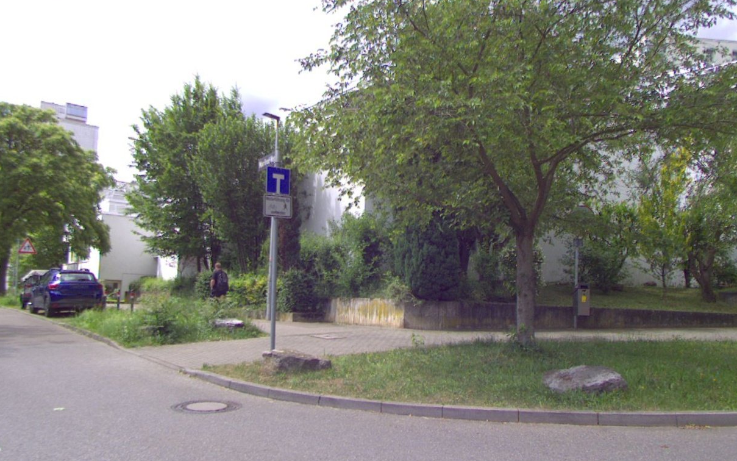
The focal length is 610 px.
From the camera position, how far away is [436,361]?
9158 millimetres

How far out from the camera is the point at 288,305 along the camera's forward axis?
18.5 m

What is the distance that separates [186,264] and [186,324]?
21.9m

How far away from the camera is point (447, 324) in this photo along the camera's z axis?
16.1 metres

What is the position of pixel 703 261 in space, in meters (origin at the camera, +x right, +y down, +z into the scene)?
(10.61, 0.95, 19.59)

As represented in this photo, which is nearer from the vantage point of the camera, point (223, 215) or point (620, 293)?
point (620, 293)

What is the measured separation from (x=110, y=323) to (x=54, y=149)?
2702cm

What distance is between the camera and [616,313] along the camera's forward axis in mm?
16905

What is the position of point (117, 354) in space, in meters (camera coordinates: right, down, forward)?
(-4.68, 2.21, 10.96)

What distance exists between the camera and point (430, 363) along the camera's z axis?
9.07 m

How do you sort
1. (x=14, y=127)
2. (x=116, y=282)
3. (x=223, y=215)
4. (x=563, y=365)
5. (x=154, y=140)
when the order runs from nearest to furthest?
(x=563, y=365) → (x=223, y=215) → (x=154, y=140) → (x=14, y=127) → (x=116, y=282)

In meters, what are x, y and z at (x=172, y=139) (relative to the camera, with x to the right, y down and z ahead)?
(-9.01, -3.97, 27.72)

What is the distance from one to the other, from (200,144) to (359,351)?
14.9 metres

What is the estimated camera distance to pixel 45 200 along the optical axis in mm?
35590

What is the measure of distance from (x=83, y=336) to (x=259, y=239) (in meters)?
10.6

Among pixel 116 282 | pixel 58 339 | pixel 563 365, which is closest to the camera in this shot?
pixel 563 365

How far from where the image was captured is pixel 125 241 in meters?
44.3

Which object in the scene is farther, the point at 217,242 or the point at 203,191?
the point at 217,242

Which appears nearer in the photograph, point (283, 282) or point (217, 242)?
point (283, 282)

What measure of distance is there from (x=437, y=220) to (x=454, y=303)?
3786mm

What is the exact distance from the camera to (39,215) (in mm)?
37753

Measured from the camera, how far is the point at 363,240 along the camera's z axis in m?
19.4

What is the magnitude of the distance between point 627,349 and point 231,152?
52.9 ft
